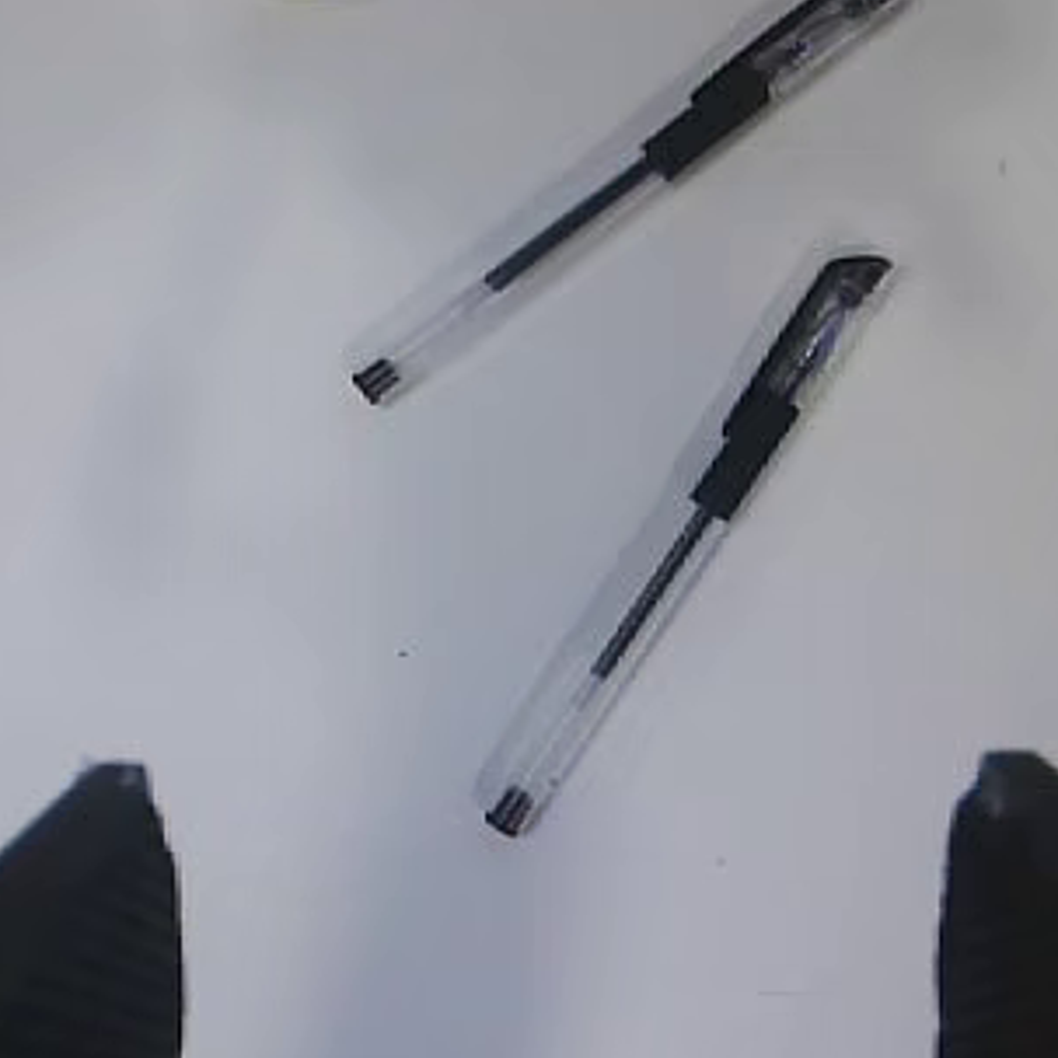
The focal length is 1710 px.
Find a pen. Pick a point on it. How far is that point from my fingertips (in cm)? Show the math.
Where the fingertips would meet: at (552, 810), depth ≈ 12.1 cm
Pen: at (581, 689), depth ≈ 37.7 cm
Forward = object depth - fingertip depth = 37.7 - 12.1 = 25.6 cm
Right of the fingertips ≈ 0.4 cm
Down from the fingertips ≈ 2.7 cm
Straight-line distance = sqrt(forward^2 + right^2 + down^2) = sqrt(25.6^2 + 0.4^2 + 2.7^2) = 25.7 cm
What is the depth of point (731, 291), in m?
0.385
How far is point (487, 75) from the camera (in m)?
0.388
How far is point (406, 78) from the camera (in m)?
0.388
